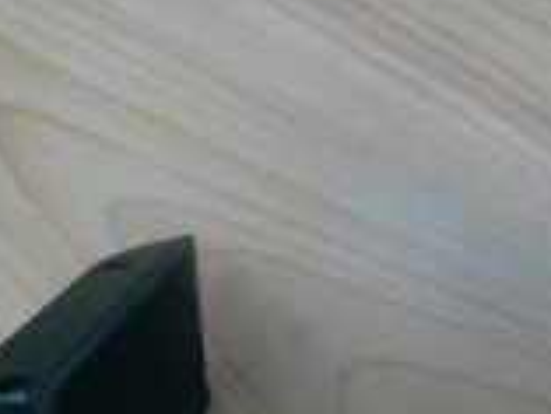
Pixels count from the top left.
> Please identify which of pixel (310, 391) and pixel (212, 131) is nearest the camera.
pixel (310, 391)
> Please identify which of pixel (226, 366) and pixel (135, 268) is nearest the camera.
pixel (135, 268)
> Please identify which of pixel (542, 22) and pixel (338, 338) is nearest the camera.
pixel (338, 338)
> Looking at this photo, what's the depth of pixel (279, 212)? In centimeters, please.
12.0 centimeters
